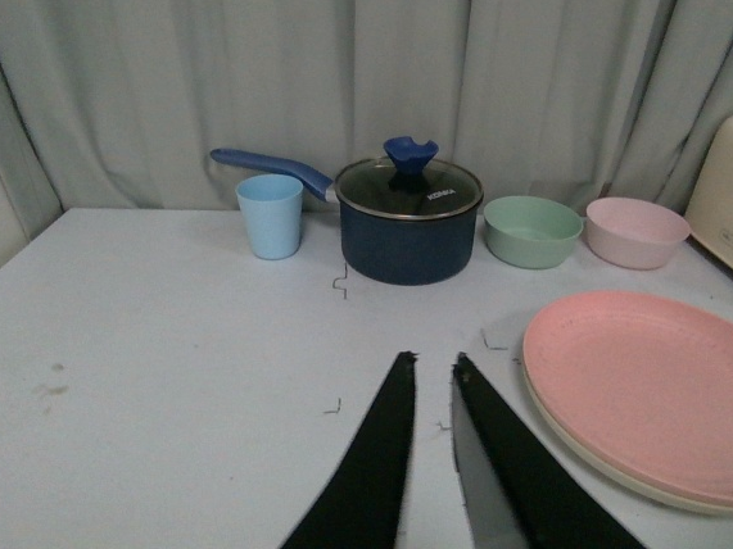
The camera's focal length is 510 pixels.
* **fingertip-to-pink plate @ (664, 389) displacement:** 9.3 inches right, 9.8 inches down, 9.3 inches forward
